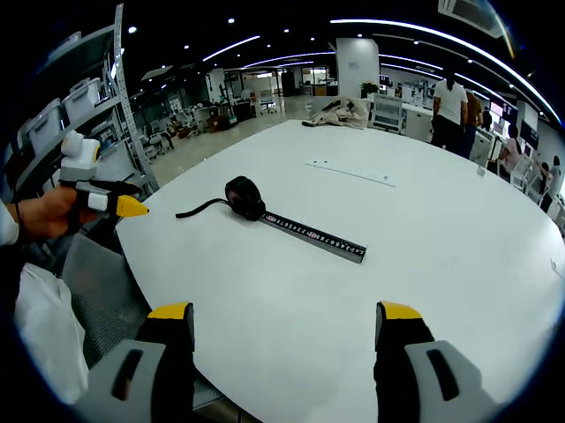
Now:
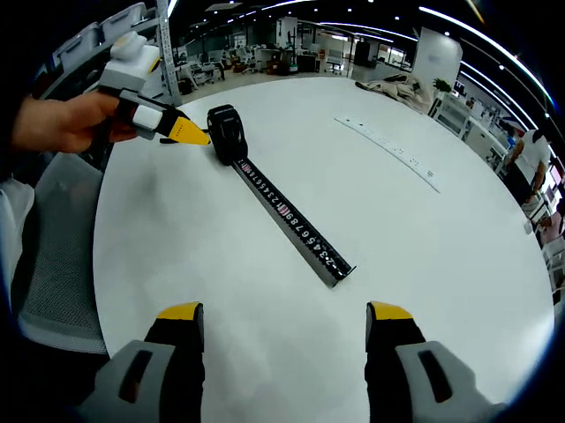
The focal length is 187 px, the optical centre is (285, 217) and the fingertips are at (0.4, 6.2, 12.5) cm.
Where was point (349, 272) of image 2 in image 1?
[365, 250]
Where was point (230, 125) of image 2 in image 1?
[250, 192]
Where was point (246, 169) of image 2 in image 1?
[272, 219]
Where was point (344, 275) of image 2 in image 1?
[364, 253]
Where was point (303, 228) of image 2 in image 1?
[329, 240]
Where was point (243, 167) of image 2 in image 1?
[268, 219]
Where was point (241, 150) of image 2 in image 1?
[261, 207]
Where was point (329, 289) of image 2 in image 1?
[358, 264]
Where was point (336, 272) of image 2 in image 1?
[359, 253]
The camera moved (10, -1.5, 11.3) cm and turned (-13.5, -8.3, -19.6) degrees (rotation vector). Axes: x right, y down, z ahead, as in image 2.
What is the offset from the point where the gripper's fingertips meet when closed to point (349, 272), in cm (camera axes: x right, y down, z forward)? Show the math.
Same point in image 1: (365, 250)
Lens distortion: too large to triangulate
Estimated depth ≈ 17.0 cm
Right of the camera ≈ 6.2 cm
Down from the camera ≈ 5.4 cm
From the fingertips = (right, down, depth) - fingertips = (6.2, 5.4, 17.0) - (0.4, 6.2, 12.5) = (5.8, -0.8, 4.5) cm
Between the fingers? no
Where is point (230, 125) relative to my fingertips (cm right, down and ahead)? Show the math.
Same point in image 1: (250, 192)
Lens distortion: too large to triangulate
Estimated depth ≈ 24.2 cm
Right of the camera ≈ -8.0 cm
Down from the camera ≈ -13.6 cm
From the fingertips = (right, down, depth) - fingertips = (-8.0, -13.6, 24.2) - (0.4, 6.2, 12.5) = (-8.4, -19.8, 11.7) cm
Between the fingers? no
